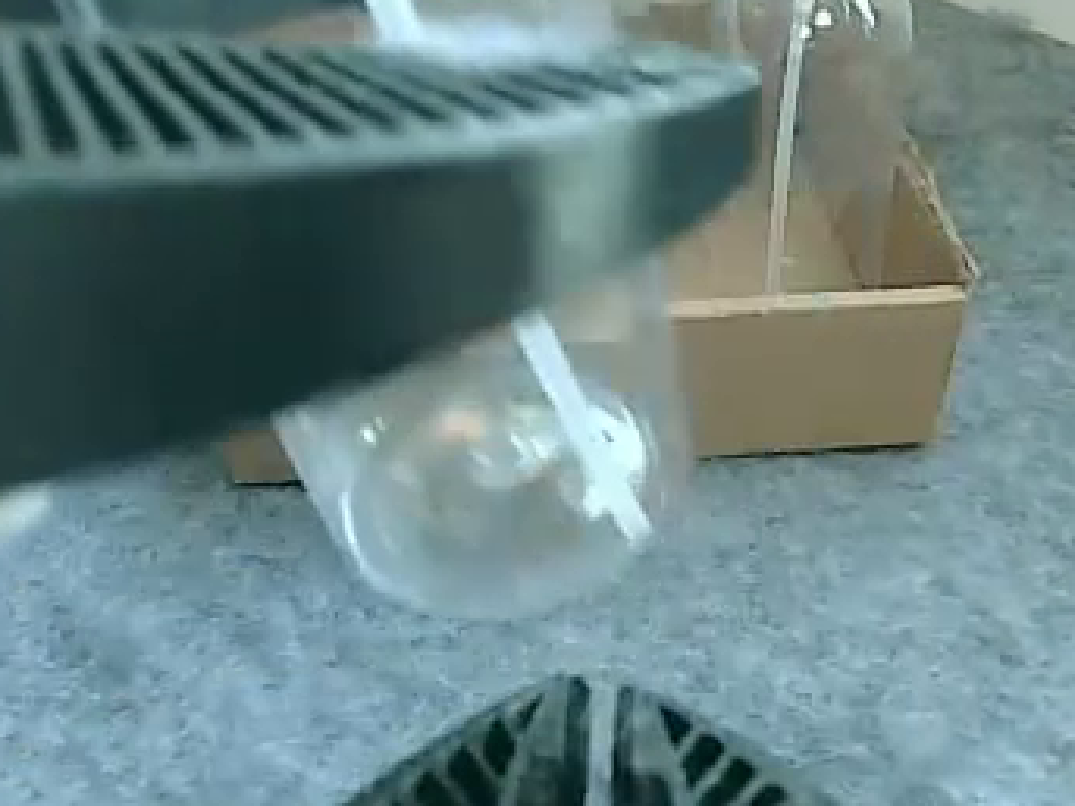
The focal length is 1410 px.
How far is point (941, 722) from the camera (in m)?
0.255
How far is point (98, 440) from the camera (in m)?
0.085
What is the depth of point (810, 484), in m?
0.301
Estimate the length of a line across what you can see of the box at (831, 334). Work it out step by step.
Actual size ≈ 5.6 cm
Edges: (810, 206), (850, 447)
Apparent size = √((850 - 810)² + (447 - 206)²) = 244 px
